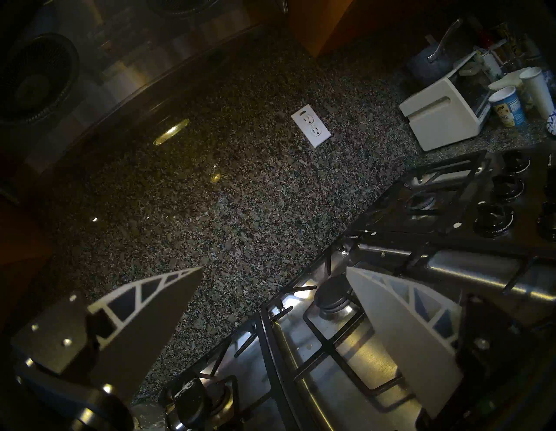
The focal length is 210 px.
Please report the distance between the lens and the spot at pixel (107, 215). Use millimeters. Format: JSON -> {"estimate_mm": 470}
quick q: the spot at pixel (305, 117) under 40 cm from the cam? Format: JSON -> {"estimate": false}
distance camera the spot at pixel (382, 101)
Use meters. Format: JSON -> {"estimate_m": 0.641}
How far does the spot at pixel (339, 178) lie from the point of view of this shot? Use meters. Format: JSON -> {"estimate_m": 0.603}
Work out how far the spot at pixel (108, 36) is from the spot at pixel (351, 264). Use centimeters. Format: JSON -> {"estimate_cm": 66.0}
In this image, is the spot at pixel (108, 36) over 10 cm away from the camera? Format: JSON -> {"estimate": true}
